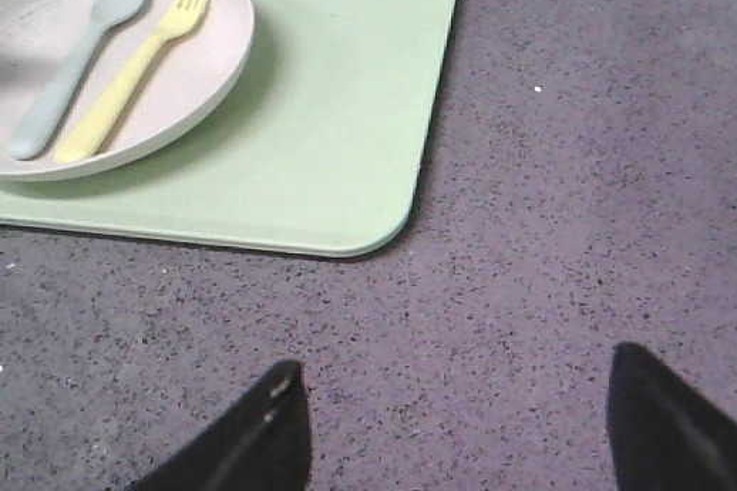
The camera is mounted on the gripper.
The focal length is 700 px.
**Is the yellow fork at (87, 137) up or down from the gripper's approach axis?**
Down.

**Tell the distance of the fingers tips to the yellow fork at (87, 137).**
0.365 metres.

